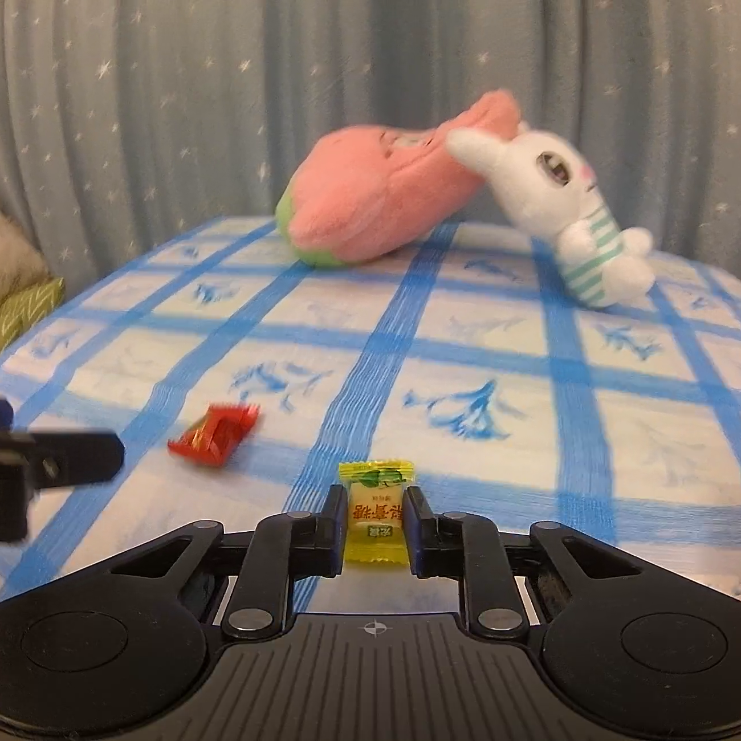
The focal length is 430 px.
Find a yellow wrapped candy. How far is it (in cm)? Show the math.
Position in the image: (375, 512)
Opposite edges: (377, 460), (377, 565)
Apparent span = 565 - 460 = 105 px
Real span ≈ 3.7 cm
Distance from the camera = focal length * real span / apparent span = 430 * 3.7 / 105 = 15.2 cm
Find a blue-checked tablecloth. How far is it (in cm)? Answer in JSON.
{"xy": [489, 353], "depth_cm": 26.6}
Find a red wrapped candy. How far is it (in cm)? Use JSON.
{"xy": [215, 436], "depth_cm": 19.7}
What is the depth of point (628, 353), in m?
0.26
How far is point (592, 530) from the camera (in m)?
0.16
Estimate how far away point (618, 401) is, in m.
0.22
